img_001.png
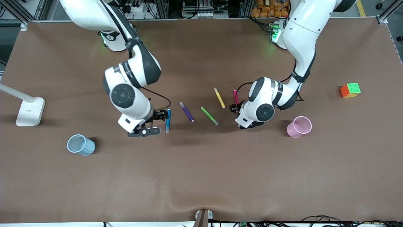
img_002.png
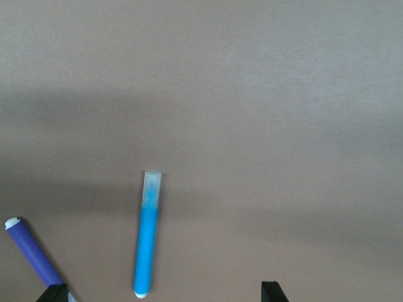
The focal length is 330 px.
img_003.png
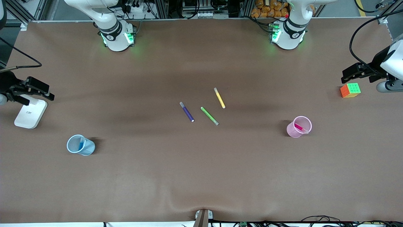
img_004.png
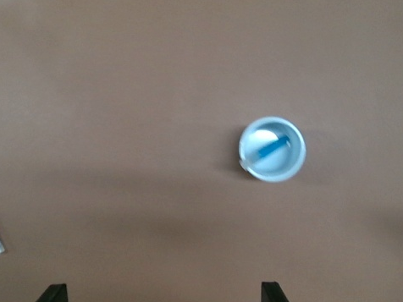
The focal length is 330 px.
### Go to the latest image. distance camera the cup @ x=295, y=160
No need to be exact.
49 centimeters

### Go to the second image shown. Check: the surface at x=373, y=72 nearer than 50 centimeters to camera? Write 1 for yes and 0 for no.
1

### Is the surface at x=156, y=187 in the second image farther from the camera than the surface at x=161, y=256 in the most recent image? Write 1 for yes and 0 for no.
0

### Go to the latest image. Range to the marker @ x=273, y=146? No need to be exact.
55 centimeters

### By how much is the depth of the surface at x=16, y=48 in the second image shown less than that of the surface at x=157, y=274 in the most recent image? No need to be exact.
30 centimeters

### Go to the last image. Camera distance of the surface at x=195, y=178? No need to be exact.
58 centimeters

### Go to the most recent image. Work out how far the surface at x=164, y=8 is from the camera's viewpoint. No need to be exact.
58 centimeters

